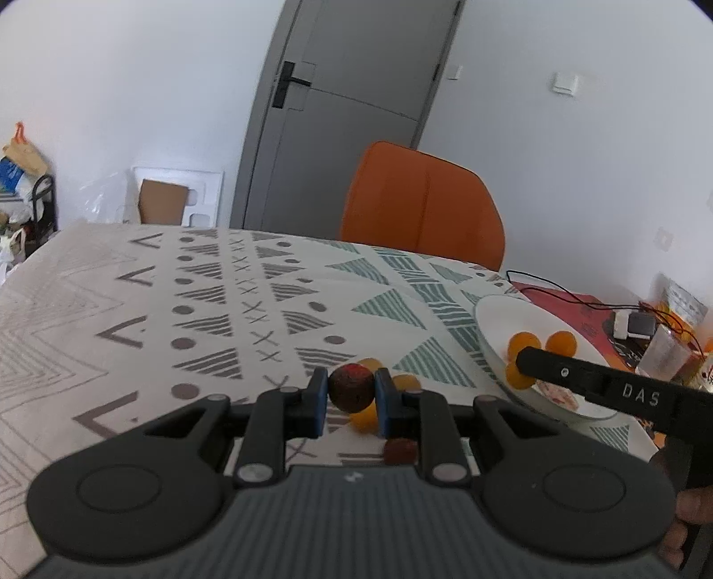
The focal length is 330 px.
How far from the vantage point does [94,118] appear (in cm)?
100.5

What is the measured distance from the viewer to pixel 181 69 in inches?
41.78

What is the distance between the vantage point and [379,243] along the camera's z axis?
717 mm

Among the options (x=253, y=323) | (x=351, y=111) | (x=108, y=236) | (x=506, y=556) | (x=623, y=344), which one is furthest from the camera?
(x=351, y=111)

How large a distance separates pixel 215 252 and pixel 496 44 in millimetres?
1526

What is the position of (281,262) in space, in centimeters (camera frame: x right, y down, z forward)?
(-8.1, -3.9, 37.2)

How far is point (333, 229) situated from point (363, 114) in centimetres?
63.2

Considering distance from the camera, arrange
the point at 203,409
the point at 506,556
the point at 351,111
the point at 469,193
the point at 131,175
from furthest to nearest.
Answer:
1. the point at 351,111
2. the point at 131,175
3. the point at 469,193
4. the point at 203,409
5. the point at 506,556

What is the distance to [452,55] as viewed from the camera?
1.339 m

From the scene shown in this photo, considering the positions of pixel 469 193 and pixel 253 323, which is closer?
pixel 253 323

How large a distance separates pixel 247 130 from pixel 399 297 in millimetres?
1339

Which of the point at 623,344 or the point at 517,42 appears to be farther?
the point at 517,42

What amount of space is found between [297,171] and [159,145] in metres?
0.691

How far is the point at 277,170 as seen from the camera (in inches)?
58.76

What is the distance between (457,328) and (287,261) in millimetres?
209

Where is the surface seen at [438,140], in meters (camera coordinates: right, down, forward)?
(0.429, -0.784, 1.485)

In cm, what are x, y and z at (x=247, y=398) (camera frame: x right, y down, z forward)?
(-6.6, 6.4, 19.6)

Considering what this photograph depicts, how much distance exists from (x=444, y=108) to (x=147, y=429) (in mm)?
1760

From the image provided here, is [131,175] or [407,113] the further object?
[407,113]

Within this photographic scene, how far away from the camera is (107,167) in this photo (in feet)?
3.799

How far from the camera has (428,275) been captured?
0.466 metres

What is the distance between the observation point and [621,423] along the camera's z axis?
0.273 metres

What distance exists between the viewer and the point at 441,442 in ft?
0.235
